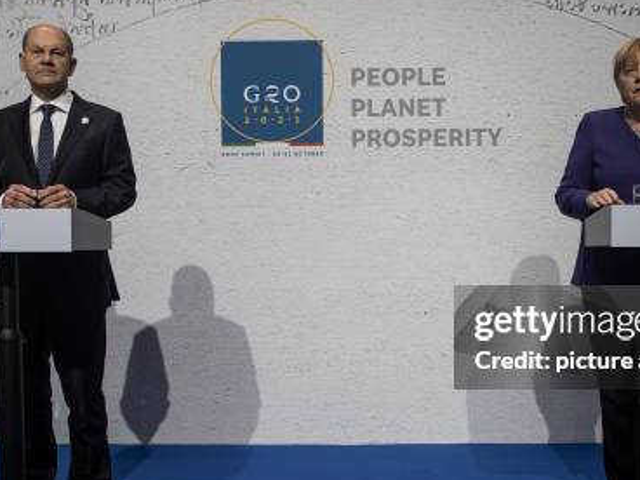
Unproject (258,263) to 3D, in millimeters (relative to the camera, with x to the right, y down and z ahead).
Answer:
(-309, 118, 4556)

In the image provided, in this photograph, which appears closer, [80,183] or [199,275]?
[80,183]

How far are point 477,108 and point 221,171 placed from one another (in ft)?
4.34

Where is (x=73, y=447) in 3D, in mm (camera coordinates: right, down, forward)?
(-889, 751, 3323)

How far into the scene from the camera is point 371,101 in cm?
451

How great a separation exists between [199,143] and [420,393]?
168 cm

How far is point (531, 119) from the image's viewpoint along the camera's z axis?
14.7 ft

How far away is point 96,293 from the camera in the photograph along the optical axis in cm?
331

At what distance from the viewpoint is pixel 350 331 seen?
454 cm

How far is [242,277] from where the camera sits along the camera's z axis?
4.56 metres

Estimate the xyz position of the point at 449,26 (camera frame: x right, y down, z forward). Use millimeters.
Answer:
(651, -1070, 4484)

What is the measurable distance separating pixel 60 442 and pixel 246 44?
221 cm

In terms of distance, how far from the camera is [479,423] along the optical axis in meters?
4.52

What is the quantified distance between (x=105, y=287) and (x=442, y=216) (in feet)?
6.00

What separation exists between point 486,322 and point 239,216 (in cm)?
136

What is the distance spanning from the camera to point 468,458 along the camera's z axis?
423 cm

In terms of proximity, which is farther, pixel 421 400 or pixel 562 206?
pixel 421 400

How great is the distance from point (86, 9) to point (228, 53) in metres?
0.76

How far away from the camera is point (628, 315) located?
132 inches

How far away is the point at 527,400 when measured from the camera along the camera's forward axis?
4.52 metres

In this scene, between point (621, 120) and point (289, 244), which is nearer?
point (621, 120)
